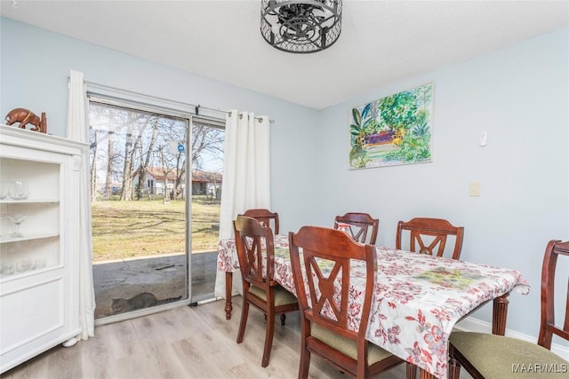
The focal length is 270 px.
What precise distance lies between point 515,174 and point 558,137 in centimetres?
35

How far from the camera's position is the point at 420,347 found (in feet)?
3.29

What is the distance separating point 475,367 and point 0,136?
268 cm

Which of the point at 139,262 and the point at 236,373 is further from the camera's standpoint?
the point at 139,262

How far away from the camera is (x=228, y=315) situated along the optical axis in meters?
2.47

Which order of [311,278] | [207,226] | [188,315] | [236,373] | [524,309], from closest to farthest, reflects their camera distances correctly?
[311,278] → [236,373] → [524,309] → [188,315] → [207,226]

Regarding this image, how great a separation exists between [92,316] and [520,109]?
3673 millimetres

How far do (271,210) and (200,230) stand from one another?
87 cm

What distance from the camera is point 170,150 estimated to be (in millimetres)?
2723

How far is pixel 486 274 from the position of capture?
1.43m

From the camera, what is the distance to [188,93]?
8.98ft

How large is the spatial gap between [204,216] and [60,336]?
148 centimetres

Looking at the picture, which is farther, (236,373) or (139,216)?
(139,216)

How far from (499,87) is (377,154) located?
118 centimetres

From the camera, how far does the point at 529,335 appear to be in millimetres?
2061

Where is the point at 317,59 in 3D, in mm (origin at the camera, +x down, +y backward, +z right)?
(-1147, -2412, 293)

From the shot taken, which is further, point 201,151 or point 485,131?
point 201,151

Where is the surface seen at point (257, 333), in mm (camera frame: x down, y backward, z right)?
(1161, -2215, -219)

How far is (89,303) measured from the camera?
212cm

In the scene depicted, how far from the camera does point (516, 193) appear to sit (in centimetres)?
210

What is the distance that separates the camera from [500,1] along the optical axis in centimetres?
167

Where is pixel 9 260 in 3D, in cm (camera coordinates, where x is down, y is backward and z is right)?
(48, -186, -186)

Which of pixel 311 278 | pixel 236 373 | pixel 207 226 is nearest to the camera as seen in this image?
pixel 311 278
